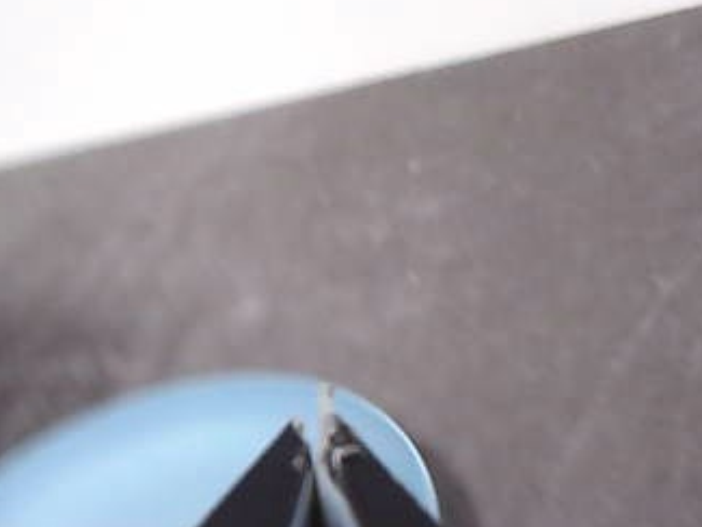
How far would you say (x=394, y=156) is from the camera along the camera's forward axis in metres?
0.637

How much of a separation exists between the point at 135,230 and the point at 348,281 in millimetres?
207

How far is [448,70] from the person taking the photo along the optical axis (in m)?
0.767

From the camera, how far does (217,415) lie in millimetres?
397

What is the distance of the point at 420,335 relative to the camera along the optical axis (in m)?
0.441

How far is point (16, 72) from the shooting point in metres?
0.821

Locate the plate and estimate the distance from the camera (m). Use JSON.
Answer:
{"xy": [87, 521], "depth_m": 0.374}

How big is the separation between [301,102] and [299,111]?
0.025 metres

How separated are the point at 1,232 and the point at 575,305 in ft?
1.503

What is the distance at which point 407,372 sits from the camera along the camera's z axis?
0.417 meters

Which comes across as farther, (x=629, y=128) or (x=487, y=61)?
(x=487, y=61)

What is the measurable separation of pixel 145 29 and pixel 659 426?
576 millimetres

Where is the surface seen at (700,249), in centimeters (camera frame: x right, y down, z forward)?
(15.6, -0.6, 44.1)

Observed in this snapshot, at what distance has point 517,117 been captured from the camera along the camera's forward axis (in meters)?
0.637

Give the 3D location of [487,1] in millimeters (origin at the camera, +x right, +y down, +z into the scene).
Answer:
(104, -201, 748)

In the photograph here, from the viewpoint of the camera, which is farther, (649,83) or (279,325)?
(649,83)

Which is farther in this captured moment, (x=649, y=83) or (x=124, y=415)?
(x=649, y=83)

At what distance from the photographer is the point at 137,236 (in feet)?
2.082
